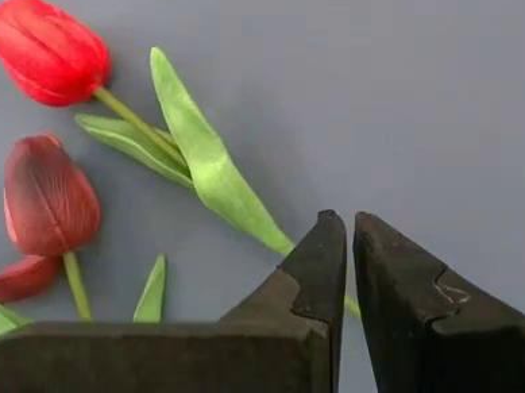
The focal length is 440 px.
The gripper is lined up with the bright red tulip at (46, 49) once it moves 10.8 centimetres left and 3.7 centimetres up.
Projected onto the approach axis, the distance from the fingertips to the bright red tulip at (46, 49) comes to 6.7 centimetres.
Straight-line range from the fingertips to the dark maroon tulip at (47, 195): 11.9 centimetres.
